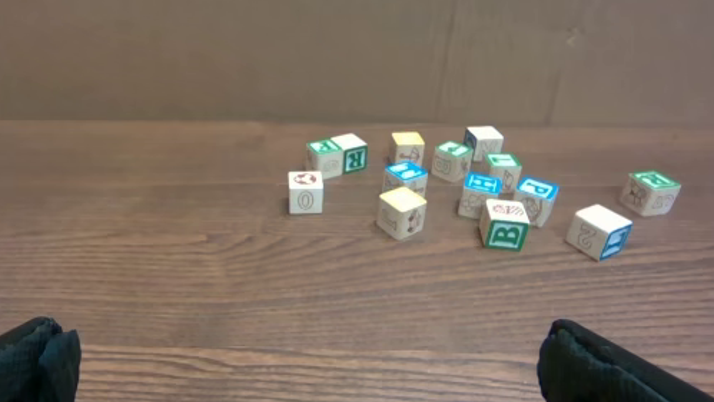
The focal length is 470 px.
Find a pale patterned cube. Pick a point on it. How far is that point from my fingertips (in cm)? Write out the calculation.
Where the fingertips would meet: at (287, 346), depth ≈ 9.5 cm
Pale patterned cube: at (305, 180), depth ≈ 42.7 cm
Ahead = object depth - fingertip depth = 42.7 - 9.5 = 33.2 cm
Right of the fingertips ≈ 1.3 cm
Down from the fingertips ≈ -3.5 cm
Total distance = √(ahead² + right² + down²) = √(33.2² + 1.3² + (-3.5)²) = 33.4 cm
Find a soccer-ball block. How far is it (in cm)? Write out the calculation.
Position in the image: (505, 222)
Edge pixels: (501, 247), (507, 201)
Span in the image = √((507 - 501)² + (247 - 201)²) = 46 px
Real span ≈ 4.0 cm
Distance from the camera = focal length · real span / span in the image = 470 · 4.0 / 46 = 40.9 cm
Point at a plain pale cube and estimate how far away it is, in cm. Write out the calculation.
Position in the image: (600, 228)
Edge pixels: (588, 254), (609, 210)
Span in the image = √((609 - 588)² + (254 - 210)²) = 49 px
Real span ≈ 4.0 cm
Distance from the camera = focal length · real span / span in the image = 470 · 4.0 / 49 = 38.4 cm
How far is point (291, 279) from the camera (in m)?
0.358
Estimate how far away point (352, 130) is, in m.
0.602
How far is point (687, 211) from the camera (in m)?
0.435
